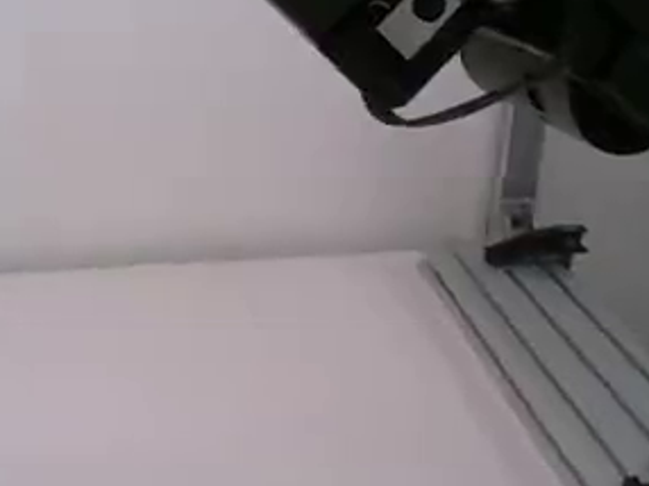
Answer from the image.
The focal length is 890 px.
1. What distance is point (x=409, y=305) from the camera at?
About 873 millimetres
2. Work out how far point (x=645, y=437) is from the camera's viewpoint.
About 628 millimetres
3. Which has the larger depth value, point (x=588, y=455) or point (x=425, y=103)?
Point (x=425, y=103)
4. How far is point (x=611, y=298) to point (x=520, y=484)?
About 548 millimetres
5. Depth reading at point (x=520, y=484)?
About 626 millimetres
6. I'd like the distance from the camera to point (x=611, y=298).
About 1114 millimetres
7. how far is point (x=316, y=139) from point (x=588, y=455) in real life
About 441 millimetres
8. How far would I have to move to get from point (x=425, y=103) to point (x=409, y=305) in a straight line?
About 217 millimetres
